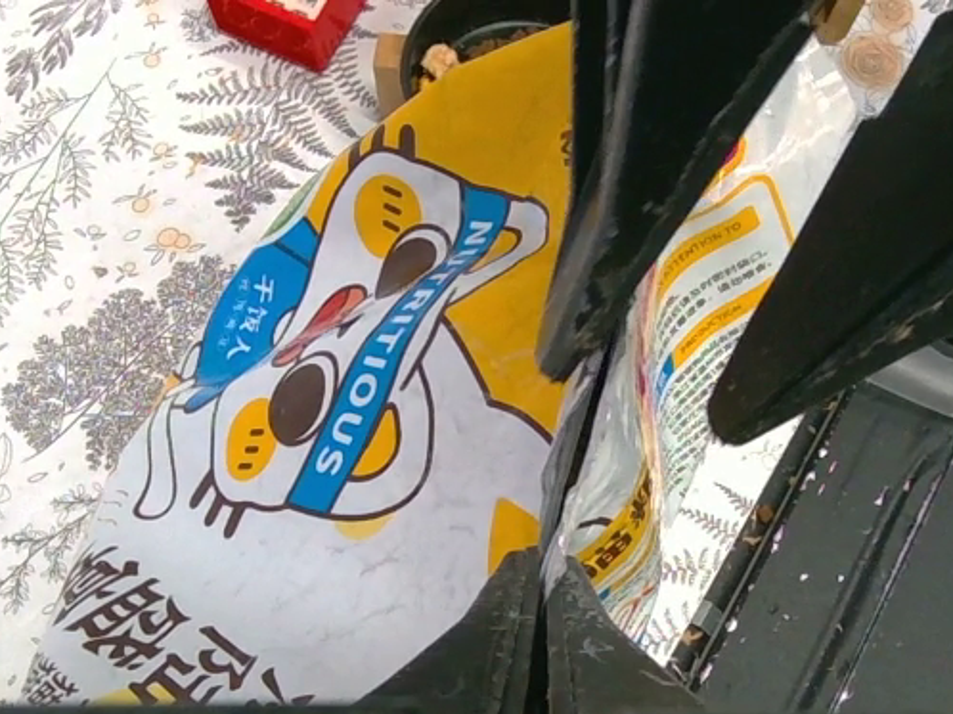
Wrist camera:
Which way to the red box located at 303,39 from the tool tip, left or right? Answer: left
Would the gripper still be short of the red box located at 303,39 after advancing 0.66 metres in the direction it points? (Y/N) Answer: N
